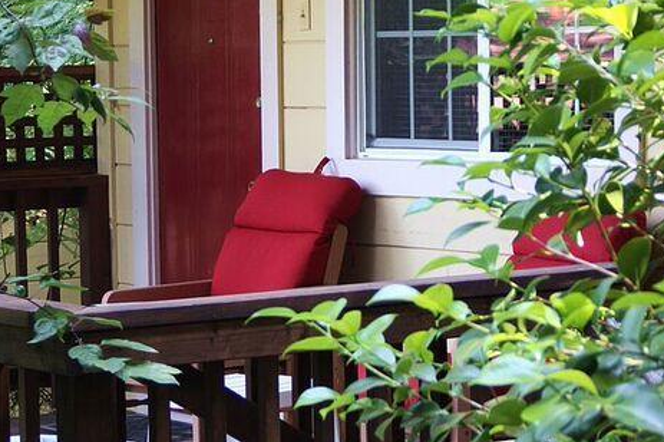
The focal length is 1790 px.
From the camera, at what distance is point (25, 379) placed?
393 centimetres

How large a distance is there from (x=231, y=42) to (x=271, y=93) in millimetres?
523

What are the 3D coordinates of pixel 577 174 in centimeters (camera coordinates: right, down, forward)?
(30, -6, 221)

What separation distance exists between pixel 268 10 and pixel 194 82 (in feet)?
2.56

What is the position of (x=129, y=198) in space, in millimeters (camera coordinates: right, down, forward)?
(-967, -106, 8511)

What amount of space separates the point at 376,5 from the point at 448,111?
582 mm

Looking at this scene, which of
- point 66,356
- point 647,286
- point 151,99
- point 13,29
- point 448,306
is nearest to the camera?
point 448,306

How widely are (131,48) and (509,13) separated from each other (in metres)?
6.49

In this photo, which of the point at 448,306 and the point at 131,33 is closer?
the point at 448,306

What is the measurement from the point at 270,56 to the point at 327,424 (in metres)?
3.65

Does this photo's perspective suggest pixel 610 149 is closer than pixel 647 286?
Yes

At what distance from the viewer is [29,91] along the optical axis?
2.78 metres

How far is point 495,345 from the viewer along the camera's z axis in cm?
215

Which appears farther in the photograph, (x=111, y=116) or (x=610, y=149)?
(x=111, y=116)

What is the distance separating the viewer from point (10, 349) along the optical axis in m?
3.87

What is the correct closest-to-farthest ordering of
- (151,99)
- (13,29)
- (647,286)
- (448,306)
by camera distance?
1. (448,306)
2. (13,29)
3. (647,286)
4. (151,99)

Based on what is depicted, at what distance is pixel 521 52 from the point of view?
2.50 m

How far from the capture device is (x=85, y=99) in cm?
287

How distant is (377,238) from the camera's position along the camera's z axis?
710cm

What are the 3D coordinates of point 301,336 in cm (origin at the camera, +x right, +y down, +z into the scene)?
(-7, 26, 409)

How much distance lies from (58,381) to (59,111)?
117cm

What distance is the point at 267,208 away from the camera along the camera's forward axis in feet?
23.4

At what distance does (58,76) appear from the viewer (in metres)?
2.78
